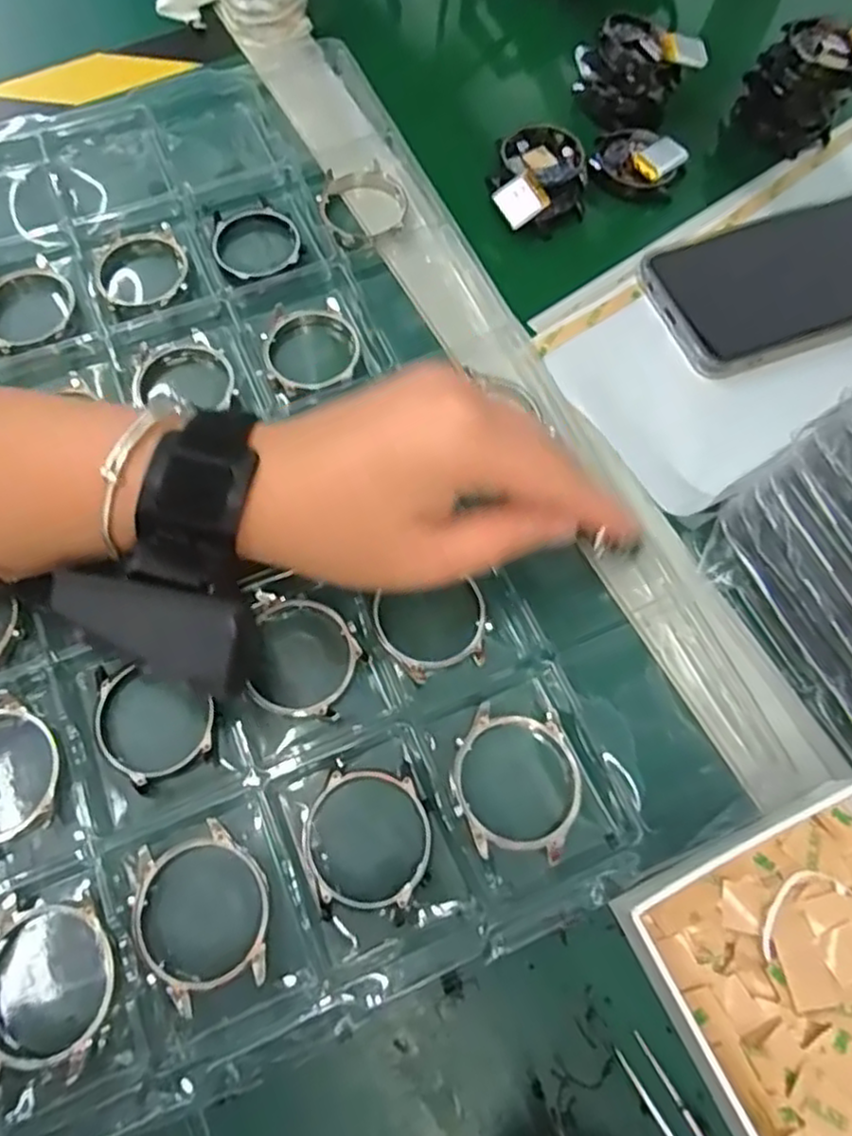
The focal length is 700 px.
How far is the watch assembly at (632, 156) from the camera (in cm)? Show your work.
Opposite edges: (596, 141), (684, 167)
Actual size: about 5.2 cm
Apparent size = sqrt((684 - 596)^2 + (167 - 141)^2) = 92 px
Depth = focal length * actual size / apparent size = 700 * 5.2 / 92 = 39.6 cm
